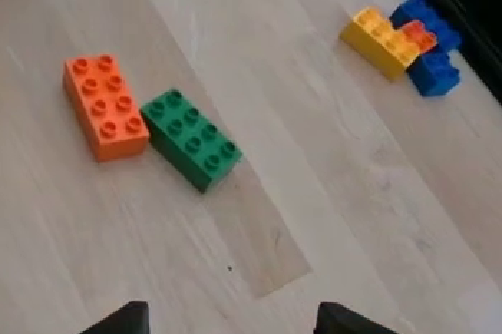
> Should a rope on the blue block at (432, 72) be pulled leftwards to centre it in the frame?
yes
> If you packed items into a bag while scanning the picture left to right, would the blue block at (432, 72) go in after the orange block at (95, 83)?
yes
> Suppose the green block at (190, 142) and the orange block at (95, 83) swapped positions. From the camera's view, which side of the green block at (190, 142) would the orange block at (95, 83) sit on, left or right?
right
